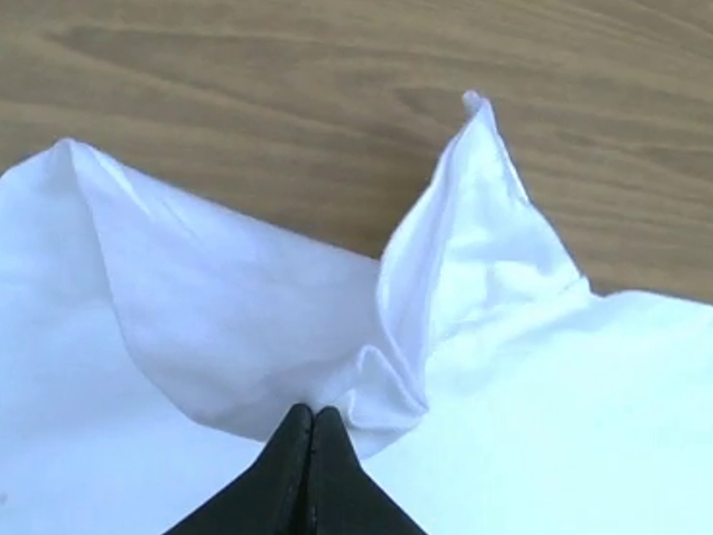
How far into the scene is the surface at <203, 383>, counting from the camera?
[A] 0.246 m [B] 0.057 m [C] 0.119 m [D] 0.028 m

A

Of the surface at <323, 456> and the surface at <267, 250>, which lies nearer to the camera?
[A] the surface at <323, 456> [B] the surface at <267, 250>

A

What's the range from the camera to the peak @ <466, 225>?
[A] 0.146 m [B] 0.266 m

B

Which is nearer to the camera, would you say: the surface at <493, 335> or the surface at <87, 201>?
[A] the surface at <87, 201> [B] the surface at <493, 335>

A

